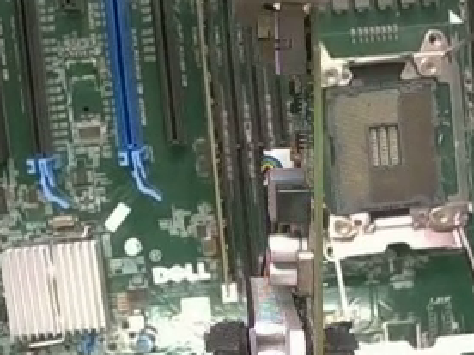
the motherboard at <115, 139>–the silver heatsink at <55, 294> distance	7.5 cm.
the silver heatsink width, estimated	4.3 cm.
